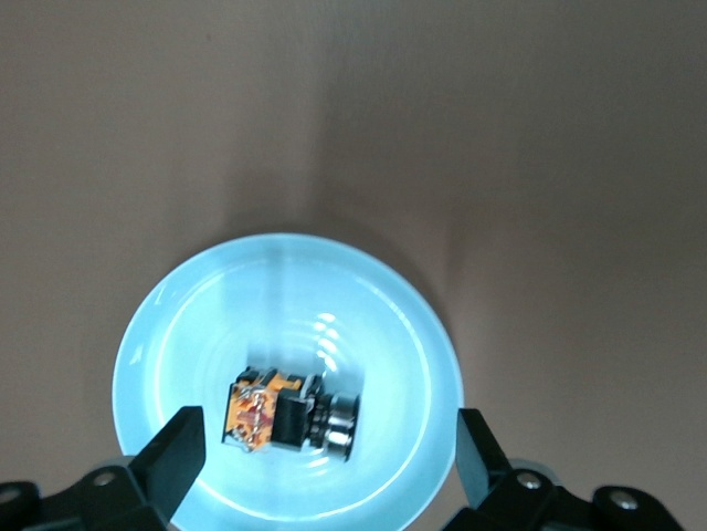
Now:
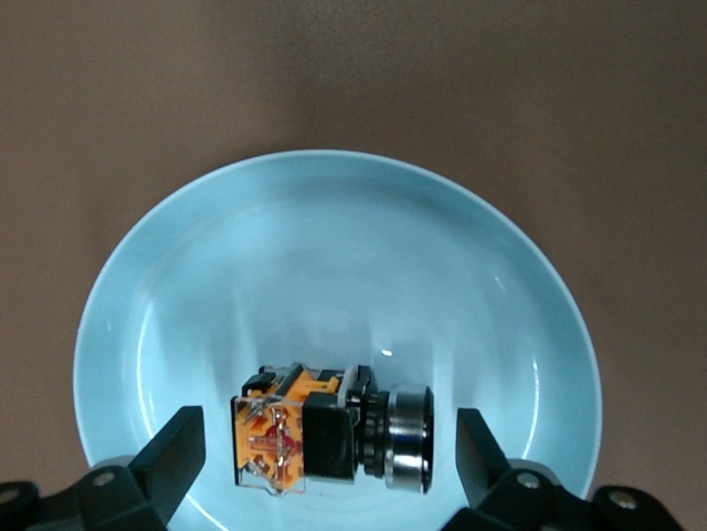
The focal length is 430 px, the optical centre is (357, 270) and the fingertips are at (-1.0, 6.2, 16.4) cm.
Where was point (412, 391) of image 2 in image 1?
[348, 396]
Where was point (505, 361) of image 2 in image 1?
[411, 383]
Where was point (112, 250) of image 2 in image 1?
[144, 297]
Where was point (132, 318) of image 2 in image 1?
[156, 338]
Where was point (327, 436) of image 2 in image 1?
[289, 417]
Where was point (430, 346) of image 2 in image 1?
[363, 369]
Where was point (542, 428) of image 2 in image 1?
[430, 419]
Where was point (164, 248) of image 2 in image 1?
[182, 293]
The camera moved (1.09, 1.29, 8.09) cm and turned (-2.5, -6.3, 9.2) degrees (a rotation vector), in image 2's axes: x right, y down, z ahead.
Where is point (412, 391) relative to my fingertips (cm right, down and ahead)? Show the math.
Same point in image 1: (348, 396)
Lens distortion: small
With the camera's turn undone = (348, 396) rotated by (2.5, 6.3, -9.2) degrees = (414, 373)
Disparity in y = 373 - 391 = -18 px
Pixels from centre = 373 - 270 = 103 px
Depth = (focal length · move down - pixels from centre · move ahead) / disparity = (430 · 1.29 - 103 · 8.09) / (-18) = (554.7 - 833.27) / (-18) = -278.57 / (-18) = 15.5 cm
Right of the camera = (x - centre x) · depth / focal length = (412 - 357) · 15.5 / 430 = 2.0 cm
Down from the camera = (y - centre y) · depth / focal length = (391 - 270) · 15.5 / 430 = 4.4 cm
From the fingertips = (right, down, depth) - fingertips = (2.0, 4.4, 15.5) - (-1.0, 6.2, 16.4) = (3.0, -1.8, -0.9) cm
Between the fingers? no
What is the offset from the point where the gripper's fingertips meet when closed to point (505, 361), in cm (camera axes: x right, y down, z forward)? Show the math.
Same point in image 1: (411, 383)
Lens distortion: small
With the camera's turn undone = (411, 383) rotated by (2.5, 6.3, -9.2) degrees = (475, 352)
Disparity in x = 475 - 505 = -30 px
Pixels from centre = 475 - 357 = 118 px
Depth = (focal length · move right - pixels from centre · move ahead) / disparity = (430 · 1.09 - 118 · 8.09) / (-30) = (468.7 - 954.62) / (-30) = -485.92 / (-30) = 16.2 cm
Right of the camera = (x - centre x) · depth / focal length = (505 - 357) · 16.2 / 430 = 5.6 cm
Down from the camera = (y - centre y) · depth / focal length = (361 - 270) · 16.2 / 430 = 3.4 cm
From the fingertips = (right, down, depth) - fingertips = (5.6, 3.4, 16.2) - (-1.0, 6.2, 16.4) = (6.6, -2.8, -0.2) cm
Between the fingers? no
